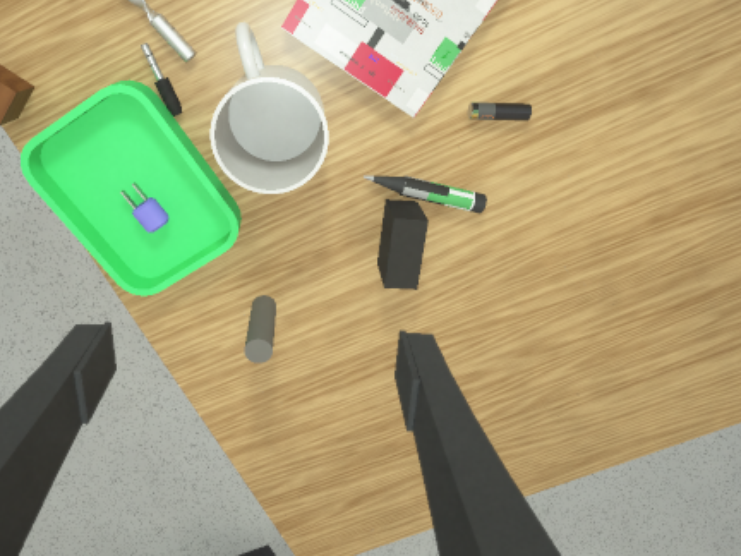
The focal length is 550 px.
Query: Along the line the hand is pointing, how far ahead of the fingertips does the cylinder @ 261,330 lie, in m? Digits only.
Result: 0.296
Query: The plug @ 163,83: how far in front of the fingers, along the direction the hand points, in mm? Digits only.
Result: 346
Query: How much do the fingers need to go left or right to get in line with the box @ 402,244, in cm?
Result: 8.9 right
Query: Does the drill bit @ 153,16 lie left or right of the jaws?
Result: left
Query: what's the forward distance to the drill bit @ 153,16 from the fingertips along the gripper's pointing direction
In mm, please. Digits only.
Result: 348
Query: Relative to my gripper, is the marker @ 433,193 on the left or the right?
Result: right
